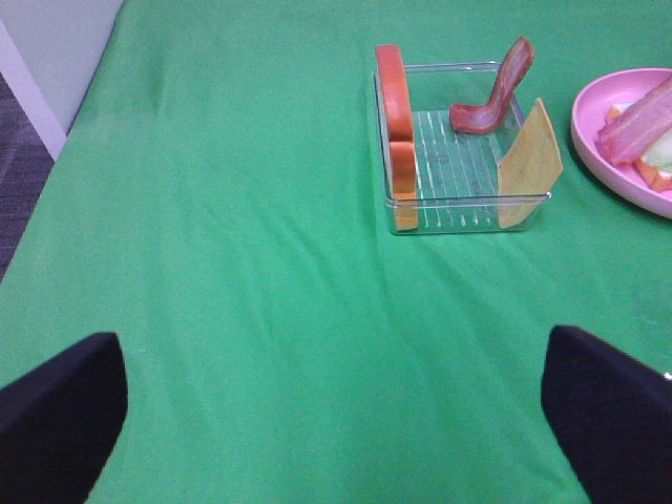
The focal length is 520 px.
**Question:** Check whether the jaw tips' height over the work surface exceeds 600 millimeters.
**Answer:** Nope

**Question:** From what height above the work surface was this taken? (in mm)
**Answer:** The camera is at 356 millimeters.

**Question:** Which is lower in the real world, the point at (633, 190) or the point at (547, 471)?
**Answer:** It's the point at (547, 471).

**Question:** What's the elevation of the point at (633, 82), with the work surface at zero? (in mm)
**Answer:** It's 19 millimeters up.

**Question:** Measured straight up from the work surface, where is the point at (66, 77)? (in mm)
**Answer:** It's 31 millimeters up.

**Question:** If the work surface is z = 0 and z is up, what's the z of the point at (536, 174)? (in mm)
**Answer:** Its height is 49 millimeters.

